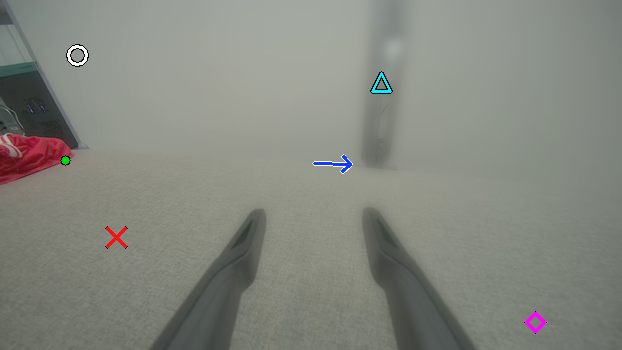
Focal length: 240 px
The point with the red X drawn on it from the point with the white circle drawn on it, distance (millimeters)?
My estimate is 805 mm.
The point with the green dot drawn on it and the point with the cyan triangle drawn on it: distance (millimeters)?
Straight line: 575 mm.
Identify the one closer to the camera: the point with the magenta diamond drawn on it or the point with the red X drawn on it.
That would be the point with the magenta diamond drawn on it.
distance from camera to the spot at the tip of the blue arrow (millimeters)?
601 mm or so.
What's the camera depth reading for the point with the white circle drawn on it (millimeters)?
Its depth is about 640 mm.
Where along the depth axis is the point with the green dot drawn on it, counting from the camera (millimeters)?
365 mm or so.
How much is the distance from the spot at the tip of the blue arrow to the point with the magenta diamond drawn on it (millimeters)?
About 504 mm apart.
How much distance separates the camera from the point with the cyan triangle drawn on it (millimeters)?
491 mm or so.
